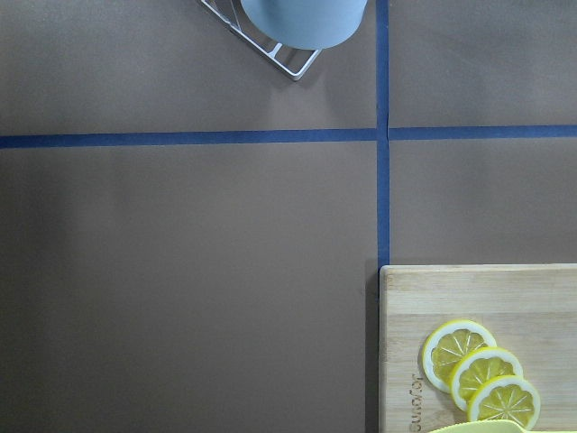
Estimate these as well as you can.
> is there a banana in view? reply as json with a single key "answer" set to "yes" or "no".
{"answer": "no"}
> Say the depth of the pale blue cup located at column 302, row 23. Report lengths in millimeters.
About 226 mm.
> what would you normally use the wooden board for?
it's normally used for cutting food on.
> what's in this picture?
a grey surface with blue lines across it, a light blue container on a white wire rack at the top, and a wooden board with lemon slices at the bottom right.
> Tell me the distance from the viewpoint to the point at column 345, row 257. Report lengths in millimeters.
About 342 mm.
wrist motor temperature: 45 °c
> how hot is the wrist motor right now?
the wrist motor is at 45 °c.
